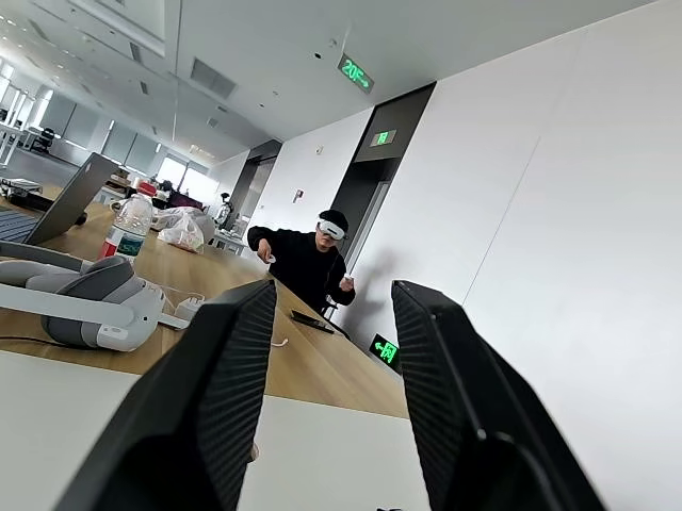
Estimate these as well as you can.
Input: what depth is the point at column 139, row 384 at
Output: 5.9 centimeters
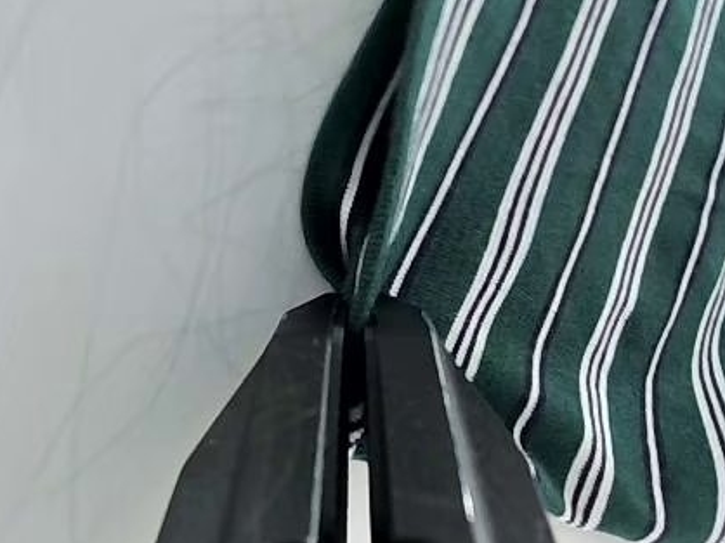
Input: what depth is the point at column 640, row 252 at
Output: 13.0 centimeters
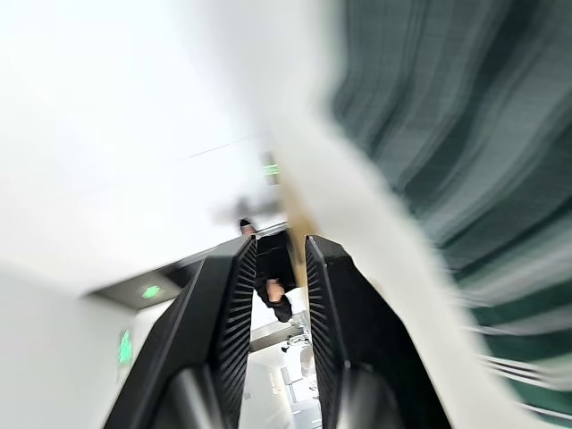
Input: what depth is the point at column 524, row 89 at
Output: 11.5 centimeters
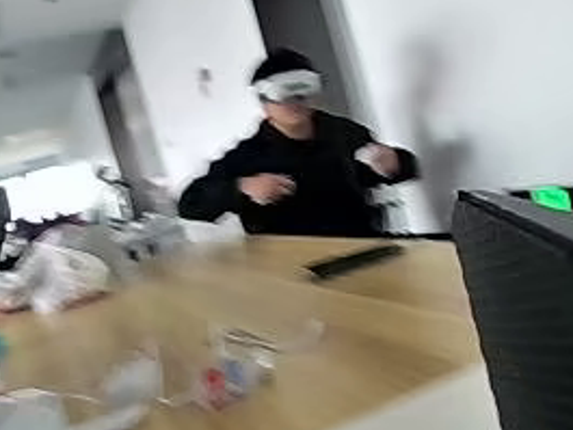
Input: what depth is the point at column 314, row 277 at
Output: 109.0 centimeters
